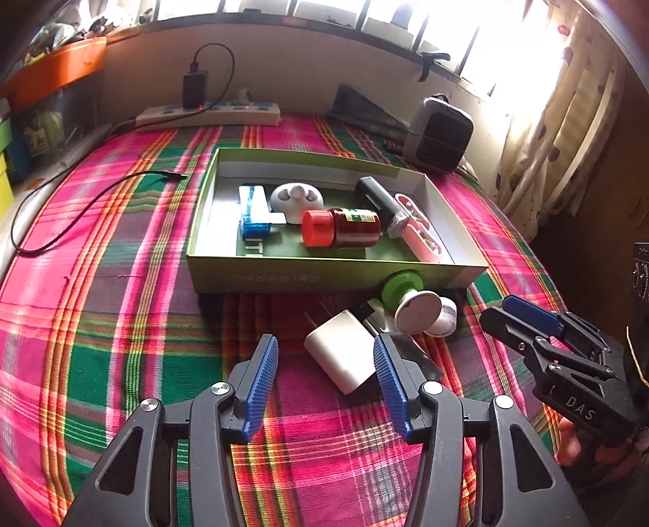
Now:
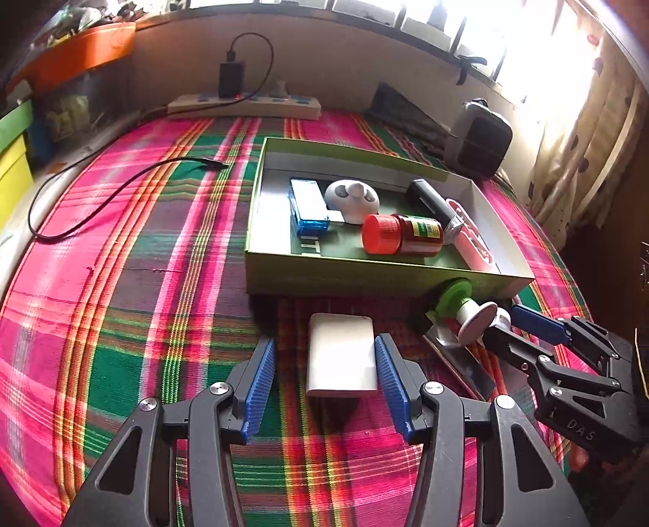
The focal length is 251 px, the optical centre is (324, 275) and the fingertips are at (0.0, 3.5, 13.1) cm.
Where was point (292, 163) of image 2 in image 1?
[245, 170]
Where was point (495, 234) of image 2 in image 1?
[448, 225]
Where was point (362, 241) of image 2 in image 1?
[303, 238]
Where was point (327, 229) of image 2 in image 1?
[270, 230]
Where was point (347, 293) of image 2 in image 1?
[290, 288]
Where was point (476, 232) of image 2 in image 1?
[427, 225]
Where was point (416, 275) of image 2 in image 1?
[360, 269]
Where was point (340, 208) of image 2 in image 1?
[283, 210]
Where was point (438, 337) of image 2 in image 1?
[383, 327]
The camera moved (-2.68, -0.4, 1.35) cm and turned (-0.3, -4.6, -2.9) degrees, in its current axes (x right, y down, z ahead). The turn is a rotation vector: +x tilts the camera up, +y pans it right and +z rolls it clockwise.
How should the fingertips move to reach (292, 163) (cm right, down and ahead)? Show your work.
In image 1: (245, 170)
Lens distortion: too large to triangulate
Depth by eye ~ 22.4 cm
Right of the camera ~ -3.0 cm
Down from the camera ~ -10.8 cm
From the fingertips = (right, down, depth) - fingertips = (-3.0, -10.8, 22.4) - (0.0, 3.5, 13.1) = (-3.0, -14.3, 9.3) cm
Between the fingers? no
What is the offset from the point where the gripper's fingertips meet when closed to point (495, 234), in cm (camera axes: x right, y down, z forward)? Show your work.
In image 1: (448, 225)
Lens distortion: too large to triangulate
Depth by eye ~ 22.2 cm
Right of the camera ~ 18.4 cm
Down from the camera ~ -4.5 cm
From the fingertips = (right, down, depth) - fingertips = (18.4, -4.5, 22.2) - (0.0, 3.5, 13.1) = (18.4, -8.0, 9.1) cm
Between the fingers? no
